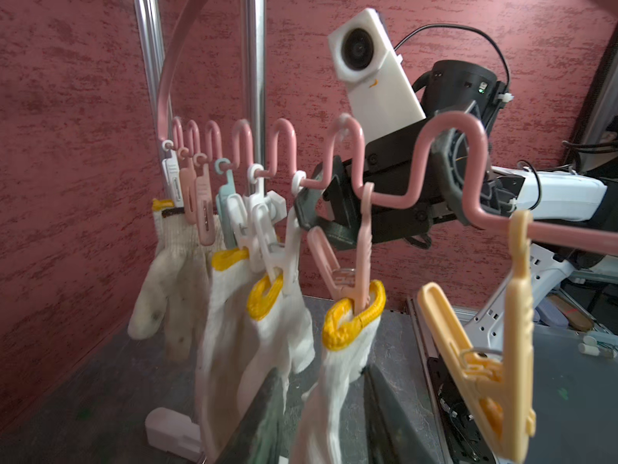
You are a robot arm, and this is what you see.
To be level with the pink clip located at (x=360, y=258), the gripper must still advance 0.039 m.
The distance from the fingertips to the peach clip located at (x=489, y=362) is 0.056 m.
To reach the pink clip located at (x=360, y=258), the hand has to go right.
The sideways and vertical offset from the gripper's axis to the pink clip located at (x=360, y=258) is 0.017 m to the right and 0.023 m up.
